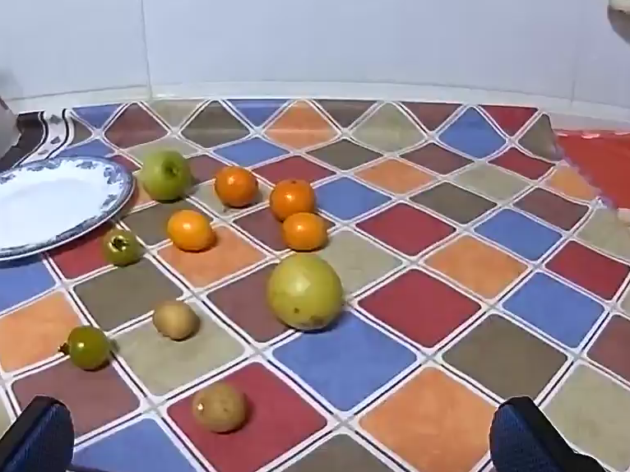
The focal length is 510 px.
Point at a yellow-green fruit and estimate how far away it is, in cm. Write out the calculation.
Pixel: (304, 293)
Endpoints: (267, 292), (343, 292)
Size in pixels = 343 - 267 = 76 px
Actual size ≈ 4.8 cm
Depth = focal length * actual size / size in pixels = 510 * 4.8 / 76 = 32.2 cm
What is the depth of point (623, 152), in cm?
58.8
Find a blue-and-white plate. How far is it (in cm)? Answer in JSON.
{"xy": [20, 211], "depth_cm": 48.2}
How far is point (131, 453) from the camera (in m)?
0.254
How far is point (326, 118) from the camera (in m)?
0.619
